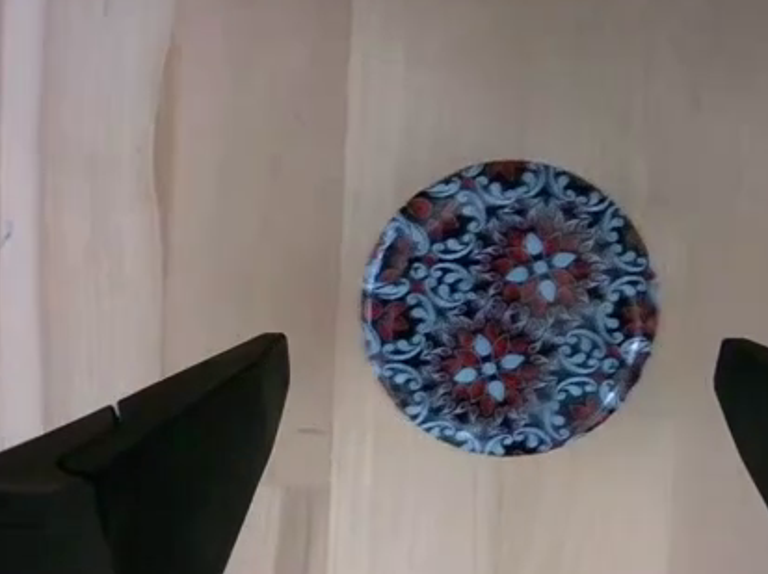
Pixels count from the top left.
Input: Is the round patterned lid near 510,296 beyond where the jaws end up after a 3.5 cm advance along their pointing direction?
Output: No.
